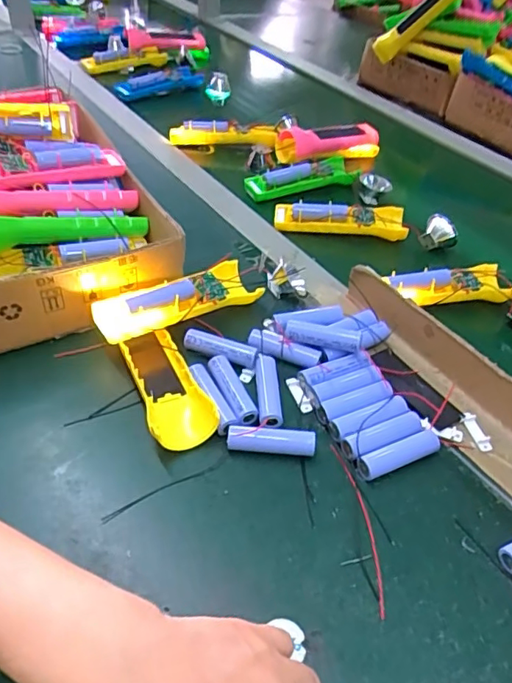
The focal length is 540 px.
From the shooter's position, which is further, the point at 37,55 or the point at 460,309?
the point at 37,55

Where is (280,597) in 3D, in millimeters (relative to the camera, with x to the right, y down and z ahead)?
(15, 158, 333)

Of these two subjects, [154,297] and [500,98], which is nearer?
[154,297]

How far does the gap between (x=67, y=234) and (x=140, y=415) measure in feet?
0.650

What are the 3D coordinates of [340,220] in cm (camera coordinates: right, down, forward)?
(9.8, -14.0, 62.4)

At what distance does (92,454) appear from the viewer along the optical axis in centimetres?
40.0

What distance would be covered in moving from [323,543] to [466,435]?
149 millimetres

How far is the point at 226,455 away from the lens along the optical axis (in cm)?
40.6

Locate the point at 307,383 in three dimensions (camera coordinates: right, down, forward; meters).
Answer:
(0.043, 0.035, 0.442)

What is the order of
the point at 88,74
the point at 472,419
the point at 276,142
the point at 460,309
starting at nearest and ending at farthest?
the point at 472,419 → the point at 460,309 → the point at 276,142 → the point at 88,74

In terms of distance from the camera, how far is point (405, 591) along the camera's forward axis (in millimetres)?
341

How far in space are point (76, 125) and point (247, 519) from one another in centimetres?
55.7

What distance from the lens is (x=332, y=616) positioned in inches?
12.91

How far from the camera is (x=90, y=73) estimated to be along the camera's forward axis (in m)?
1.001

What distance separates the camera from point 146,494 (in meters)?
0.377

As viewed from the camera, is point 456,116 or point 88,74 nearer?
point 456,116

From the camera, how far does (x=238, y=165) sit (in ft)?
2.617

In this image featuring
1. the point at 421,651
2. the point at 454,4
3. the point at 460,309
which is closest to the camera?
the point at 421,651

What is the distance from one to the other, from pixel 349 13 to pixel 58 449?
143.2 centimetres

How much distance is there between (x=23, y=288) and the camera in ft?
1.390

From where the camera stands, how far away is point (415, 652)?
12.40 inches

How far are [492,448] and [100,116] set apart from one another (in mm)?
712
